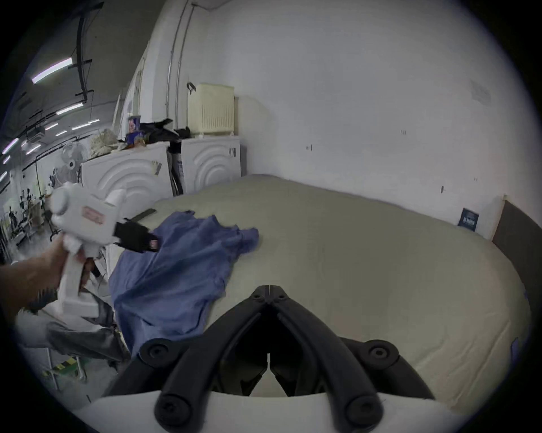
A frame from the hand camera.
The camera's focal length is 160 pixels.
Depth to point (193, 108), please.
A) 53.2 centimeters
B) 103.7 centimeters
B) 103.7 centimeters
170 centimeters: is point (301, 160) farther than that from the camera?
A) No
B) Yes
A) No
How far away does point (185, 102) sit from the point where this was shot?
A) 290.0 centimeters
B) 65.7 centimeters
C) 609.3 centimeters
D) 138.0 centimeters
D) 138.0 centimeters
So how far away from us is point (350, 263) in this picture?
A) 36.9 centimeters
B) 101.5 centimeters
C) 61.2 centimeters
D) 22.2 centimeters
A) 36.9 centimeters
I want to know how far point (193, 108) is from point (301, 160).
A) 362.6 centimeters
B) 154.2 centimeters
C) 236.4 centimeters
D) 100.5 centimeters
D) 100.5 centimeters
